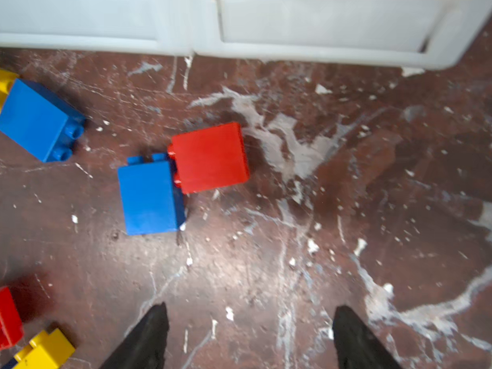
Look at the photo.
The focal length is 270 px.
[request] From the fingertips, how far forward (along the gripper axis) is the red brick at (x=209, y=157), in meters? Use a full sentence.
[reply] The gripper's remaining advance to be level with the red brick at (x=209, y=157) is 0.074 metres.
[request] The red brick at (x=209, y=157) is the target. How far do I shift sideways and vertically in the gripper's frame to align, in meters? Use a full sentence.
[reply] The sideways and vertical offset from the gripper's axis to the red brick at (x=209, y=157) is 0.020 metres to the left and 0.022 metres up.
